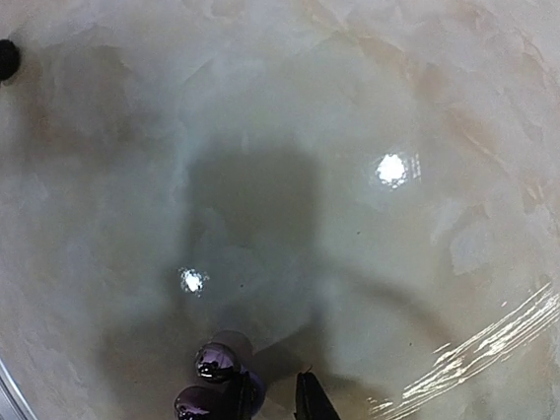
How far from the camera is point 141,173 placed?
0.321 feet

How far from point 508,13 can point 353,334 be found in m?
0.12

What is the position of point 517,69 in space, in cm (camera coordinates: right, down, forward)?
(7.4, -4.4, 8.1)

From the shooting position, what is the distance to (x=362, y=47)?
8.7 cm

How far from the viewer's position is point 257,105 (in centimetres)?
9.2

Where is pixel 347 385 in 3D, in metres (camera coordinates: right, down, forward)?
(0.021, 0.054, 0.093)

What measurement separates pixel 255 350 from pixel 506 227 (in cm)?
8.4

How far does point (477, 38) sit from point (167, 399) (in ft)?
0.52

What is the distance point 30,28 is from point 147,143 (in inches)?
3.50

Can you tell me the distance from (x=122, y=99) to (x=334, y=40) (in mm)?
69

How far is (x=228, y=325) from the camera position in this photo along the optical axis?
9.7 centimetres

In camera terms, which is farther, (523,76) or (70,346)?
(70,346)

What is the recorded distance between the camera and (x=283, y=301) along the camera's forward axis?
94mm

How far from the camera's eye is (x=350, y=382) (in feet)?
0.31

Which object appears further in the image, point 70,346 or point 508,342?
point 70,346

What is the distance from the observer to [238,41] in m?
0.09

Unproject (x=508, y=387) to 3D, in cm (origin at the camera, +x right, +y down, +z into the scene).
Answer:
(7.9, 6.1, 8.6)

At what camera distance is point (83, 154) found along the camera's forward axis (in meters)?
0.10

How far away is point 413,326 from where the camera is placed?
9.0cm

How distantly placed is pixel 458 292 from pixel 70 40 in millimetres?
159

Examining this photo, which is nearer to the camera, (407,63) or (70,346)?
(407,63)
